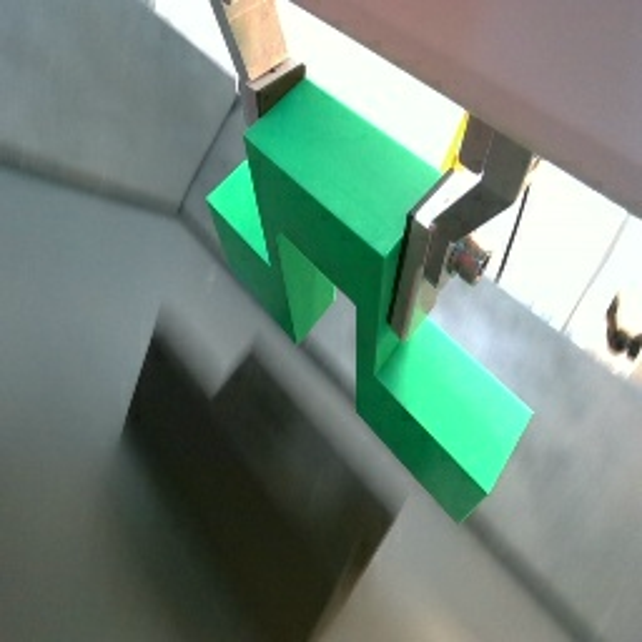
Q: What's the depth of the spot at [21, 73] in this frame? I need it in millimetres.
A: 361 mm
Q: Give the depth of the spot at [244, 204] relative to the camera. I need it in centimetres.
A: 19.6 cm
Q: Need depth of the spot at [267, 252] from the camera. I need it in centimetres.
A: 18.4 cm
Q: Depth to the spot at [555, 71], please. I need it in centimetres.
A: 5.8 cm
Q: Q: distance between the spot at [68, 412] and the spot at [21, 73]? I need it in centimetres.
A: 31.0 cm
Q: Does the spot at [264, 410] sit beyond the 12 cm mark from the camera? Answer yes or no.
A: Yes
